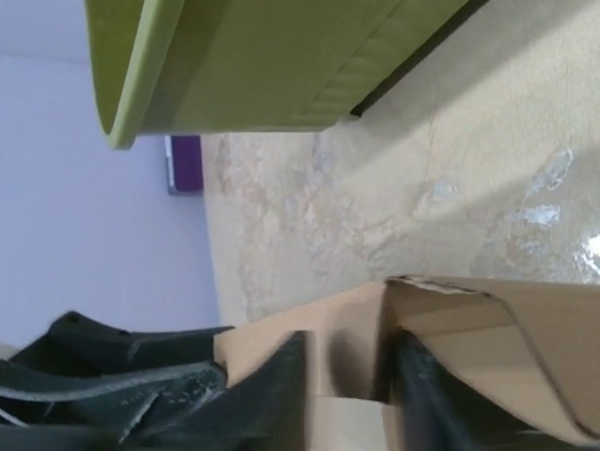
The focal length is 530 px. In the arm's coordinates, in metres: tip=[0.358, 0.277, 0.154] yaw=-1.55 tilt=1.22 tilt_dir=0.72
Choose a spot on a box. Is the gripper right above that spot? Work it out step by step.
Box: at (592, 364)
Spot straight below the gripper: (351, 342)
Error right in the picture ≈ 0.038 m
Error up in the picture ≈ -0.006 m
Picture right, in the arm's axes = (cos(yaw), sin(yaw)) = (cos(-1.55), sin(-1.55)) = (0.021, -1.000)
Picture up, in the arm's axes = (-sin(yaw), cos(yaw)) = (1.000, 0.021)
Move = error right × picture right + error up × picture up = 0.038 × (0.021, -1.000) + (-0.006) × (1.000, 0.021) = (-0.005, -0.038) m
New position = tip + move = (0.358, 0.277) + (-0.005, -0.038) = (0.353, 0.239) m
Distance to move = √((-0.005)² + (-0.038)²) = 0.038 m
Lined up (within 0.02 m)? 0.038 ≥ 0.02, so no
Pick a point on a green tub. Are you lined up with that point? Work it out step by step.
Green tub: at (214, 40)
Spot straight below the gripper: (351, 342)
Error right in the picture ≈ -0.107 m
Error up in the picture ≈ 0.116 m
Picture right, in the arm's axes = (cos(yaw), sin(yaw)) = (cos(-1.55), sin(-1.55)) = (0.021, -1.000)
Picture up, in the arm's axes = (-sin(yaw), cos(yaw)) = (1.000, 0.021)
Move = error right × picture right + error up × picture up = -0.107 × (0.021, -1.000) + 0.116 × (1.000, 0.021) = (0.114, 0.109) m
New position = tip + move = (0.358, 0.277) + (0.114, 0.109) = (0.472, 0.386) m
Distance to move = √(0.114² + 0.109²) = 0.158 m
Lined up (within 0.02 m)? 0.158 ≥ 0.02, so no
